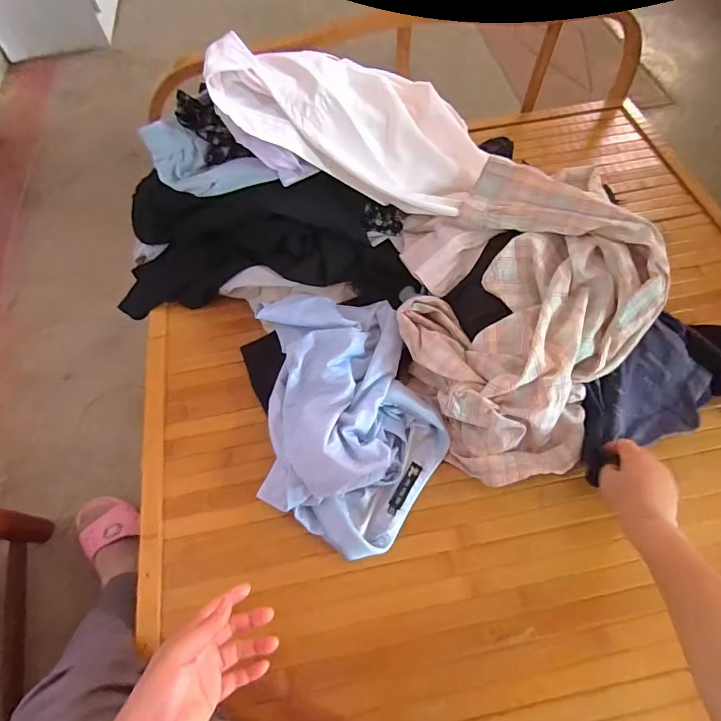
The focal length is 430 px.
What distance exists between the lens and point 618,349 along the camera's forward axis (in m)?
0.527

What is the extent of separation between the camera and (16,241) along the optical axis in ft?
3.757

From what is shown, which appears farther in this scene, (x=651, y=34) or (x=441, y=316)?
(x=651, y=34)

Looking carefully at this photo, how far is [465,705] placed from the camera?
451 millimetres

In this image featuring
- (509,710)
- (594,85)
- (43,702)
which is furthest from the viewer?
(594,85)

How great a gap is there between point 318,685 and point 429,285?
497mm

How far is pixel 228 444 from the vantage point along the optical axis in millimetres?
591

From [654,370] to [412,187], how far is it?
16.00 inches

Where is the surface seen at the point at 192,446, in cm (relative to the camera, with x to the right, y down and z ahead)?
(-23.0, 11.7, 58.9)

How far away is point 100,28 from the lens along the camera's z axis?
5.204ft

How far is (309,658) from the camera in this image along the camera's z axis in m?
0.476

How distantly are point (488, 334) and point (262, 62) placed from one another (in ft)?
1.431

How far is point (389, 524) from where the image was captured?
20.67 inches

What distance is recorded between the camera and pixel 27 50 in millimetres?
1582

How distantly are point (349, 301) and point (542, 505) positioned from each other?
1.282 ft

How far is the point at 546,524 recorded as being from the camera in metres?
0.530

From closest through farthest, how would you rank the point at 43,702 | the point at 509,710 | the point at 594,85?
the point at 43,702
the point at 509,710
the point at 594,85

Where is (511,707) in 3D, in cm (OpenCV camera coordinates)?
(15.7, 36.2, 44.9)

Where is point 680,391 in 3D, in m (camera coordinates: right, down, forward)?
(0.416, 0.041, 0.561)

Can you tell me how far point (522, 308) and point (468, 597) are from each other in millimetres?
348

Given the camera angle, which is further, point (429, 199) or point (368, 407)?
point (429, 199)

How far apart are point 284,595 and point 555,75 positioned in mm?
1657

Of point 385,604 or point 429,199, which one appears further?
point 429,199
